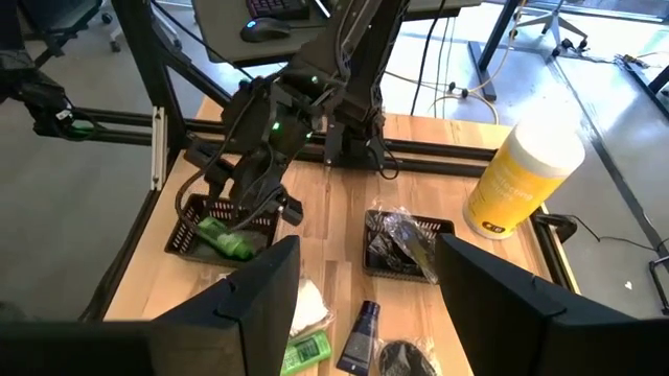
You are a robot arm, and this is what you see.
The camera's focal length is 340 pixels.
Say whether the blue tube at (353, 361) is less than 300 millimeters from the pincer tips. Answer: nope
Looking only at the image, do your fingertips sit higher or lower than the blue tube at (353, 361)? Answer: higher
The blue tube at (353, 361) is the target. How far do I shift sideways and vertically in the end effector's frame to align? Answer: 7 millimeters to the right / 344 millimeters down
